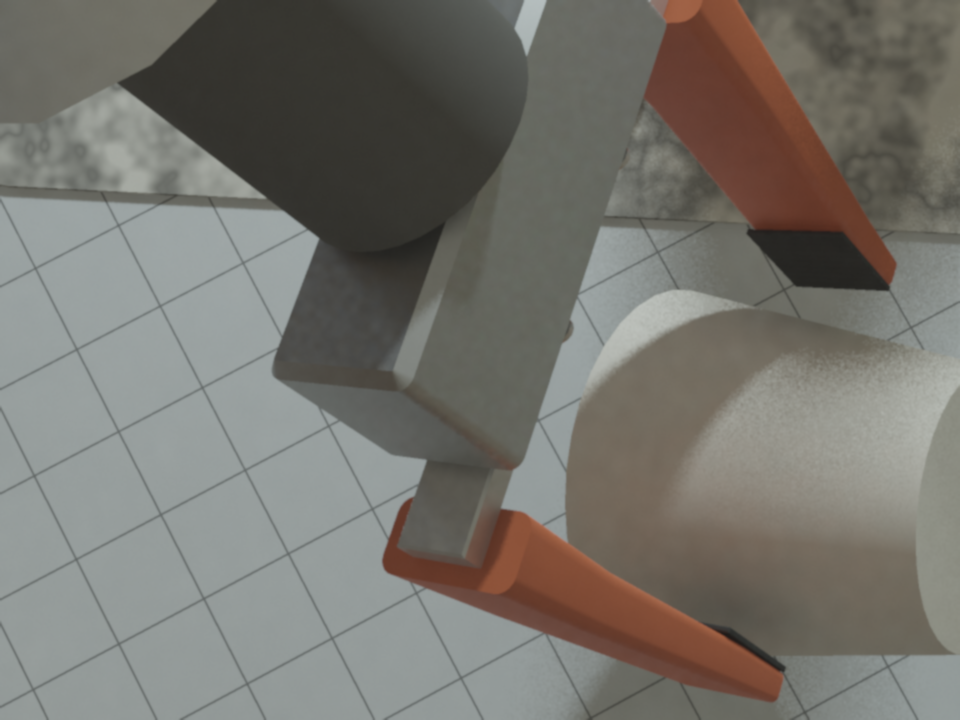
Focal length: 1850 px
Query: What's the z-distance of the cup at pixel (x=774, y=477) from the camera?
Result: 38.7 centimetres
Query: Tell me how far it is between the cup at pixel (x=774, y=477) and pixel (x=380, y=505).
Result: 14.3 centimetres
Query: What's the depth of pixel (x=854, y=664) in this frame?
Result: 49.3 centimetres
